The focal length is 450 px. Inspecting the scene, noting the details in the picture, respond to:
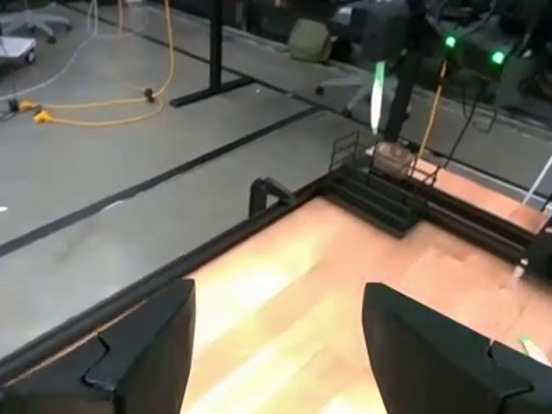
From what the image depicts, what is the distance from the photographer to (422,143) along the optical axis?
259.1 centimetres

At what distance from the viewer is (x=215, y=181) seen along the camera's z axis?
2288 millimetres

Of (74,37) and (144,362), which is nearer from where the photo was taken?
(144,362)

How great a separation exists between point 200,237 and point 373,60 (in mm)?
1507

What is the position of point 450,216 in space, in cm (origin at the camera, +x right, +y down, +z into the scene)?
(27.5, 1.5, 74.3)

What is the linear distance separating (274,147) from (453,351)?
2.58 m

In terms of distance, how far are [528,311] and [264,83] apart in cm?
303.3

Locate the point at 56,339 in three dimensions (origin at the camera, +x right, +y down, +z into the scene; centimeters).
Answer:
(-24.1, 14.5, 47.1)

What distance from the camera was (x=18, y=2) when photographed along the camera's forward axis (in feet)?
12.39

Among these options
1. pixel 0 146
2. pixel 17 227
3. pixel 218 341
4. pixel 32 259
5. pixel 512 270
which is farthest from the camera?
pixel 0 146

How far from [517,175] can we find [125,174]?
2.16m

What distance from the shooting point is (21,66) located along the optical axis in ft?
10.66

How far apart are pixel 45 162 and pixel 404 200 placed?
209.7cm

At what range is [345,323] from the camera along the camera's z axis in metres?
0.56

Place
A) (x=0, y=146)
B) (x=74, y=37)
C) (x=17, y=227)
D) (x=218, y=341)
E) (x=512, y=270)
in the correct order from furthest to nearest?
(x=74, y=37)
(x=0, y=146)
(x=17, y=227)
(x=512, y=270)
(x=218, y=341)

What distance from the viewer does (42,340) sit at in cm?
46.8

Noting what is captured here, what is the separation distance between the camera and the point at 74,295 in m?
1.58

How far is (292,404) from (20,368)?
28.6 cm

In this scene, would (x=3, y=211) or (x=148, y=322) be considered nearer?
(x=148, y=322)

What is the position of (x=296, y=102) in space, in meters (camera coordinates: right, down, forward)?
(0.134, -0.714, 3.160)

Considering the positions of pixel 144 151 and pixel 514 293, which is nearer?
pixel 514 293

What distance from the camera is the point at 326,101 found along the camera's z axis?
3.22 m

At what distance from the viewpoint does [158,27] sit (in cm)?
428.8
